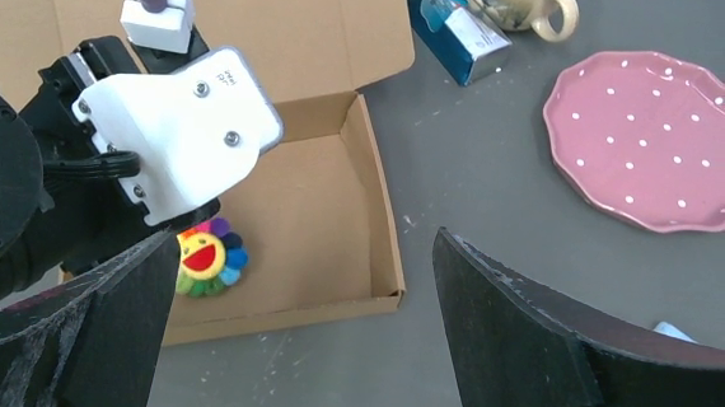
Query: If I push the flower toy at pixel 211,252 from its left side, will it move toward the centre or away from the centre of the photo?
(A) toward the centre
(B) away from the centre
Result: (A) toward the centre
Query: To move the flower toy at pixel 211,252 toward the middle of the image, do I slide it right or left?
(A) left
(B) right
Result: (B) right
